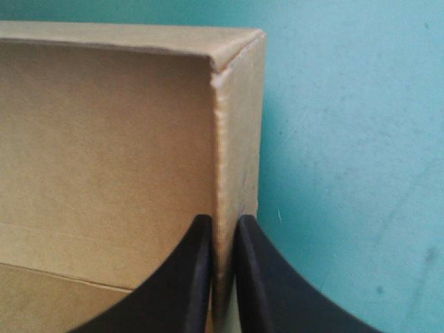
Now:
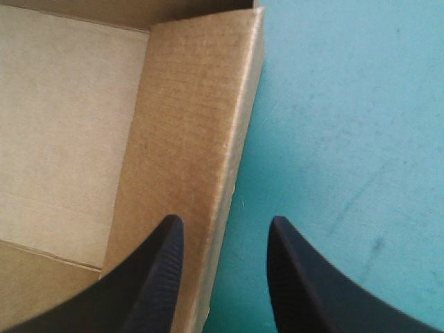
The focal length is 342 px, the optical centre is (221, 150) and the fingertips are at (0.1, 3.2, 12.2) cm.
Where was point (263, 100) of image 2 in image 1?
[293, 105]
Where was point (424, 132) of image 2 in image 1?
out of view
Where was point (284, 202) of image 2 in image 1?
[323, 212]
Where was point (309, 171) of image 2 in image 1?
[347, 176]
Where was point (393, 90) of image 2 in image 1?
[429, 86]
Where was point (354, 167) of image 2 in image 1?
[395, 170]
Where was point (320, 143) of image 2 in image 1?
[357, 146]
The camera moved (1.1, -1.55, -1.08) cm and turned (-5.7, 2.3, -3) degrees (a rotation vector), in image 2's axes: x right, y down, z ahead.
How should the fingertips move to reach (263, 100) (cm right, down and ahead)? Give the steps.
Match in image 1: (293, 105)
Lens distortion: small
Corrected for the turn = (293, 105) rotated by (5.7, -2.3, 3) degrees = (283, 74)
Parallax in y = 74 − 100 = -26 px
Pixels from centre = 74 − 150 = -76 px
Depth = (focal length × move down − pixels from centre × move ahead) ÷ parallax = (342 × (-1.55) − (-76) × (-1.08)) ÷ (-26) = (-530.1 − 82.08) ÷ (-26) = -612.18 ÷ (-26) = 23.5 cm
Right of the camera = (x − centre x) × depth ÷ focal length = (263 − 221) × 23.5 ÷ 342 = 2.9 cm
Down from the camera = (y − centre y) × depth ÷ focal length = (100 − 150) × 23.5 ÷ 342 = -3.4 cm
From the fingertips = (right, down, depth) − fingertips = (2.9, -3.4, 23.5) − (0.1, 3.2, 12.2) = (2.8, -6.6, 11.3) cm
Between the fingers? no
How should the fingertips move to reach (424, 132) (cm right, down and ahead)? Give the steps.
Match in image 1: out of view, so can't triangulate
Estimated depth ≈ 22.8 cm
Right of the camera = (x − centre x) × depth ÷ focal length = (424 − 221) × 22.8 ÷ 342 = 13.5 cm
Down from the camera = (y − centre y) × depth ÷ focal length = (132 − 150) × 22.8 ÷ 342 = -1.2 cm
From the fingertips = (right, down, depth) − fingertips = (13.5, -1.2, 22.8) − (0.1, 3.2, 12.2) = (13.4, -4.4, 10.6) cm
Between the fingers? no
